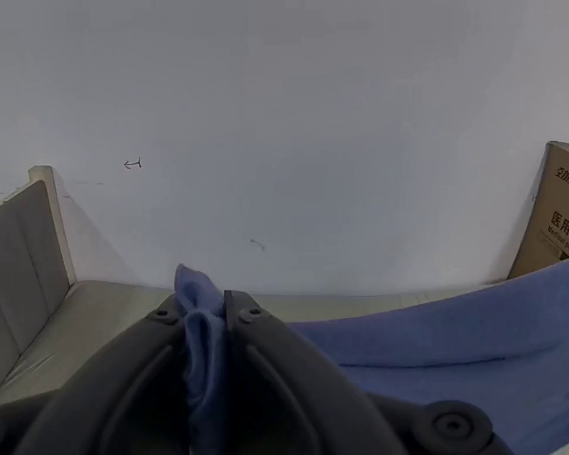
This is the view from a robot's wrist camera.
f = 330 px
In this picture, how far from the camera is point (339,165)? Round it. Don't use digits. Thirty-two inches.
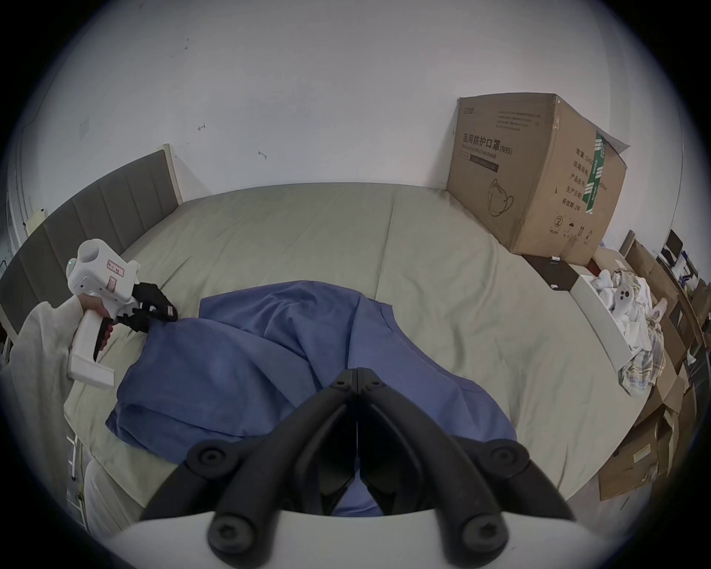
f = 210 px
In this picture, how far from the camera is point (502,313)? Round it. Don't use digits. Thirteen inches.
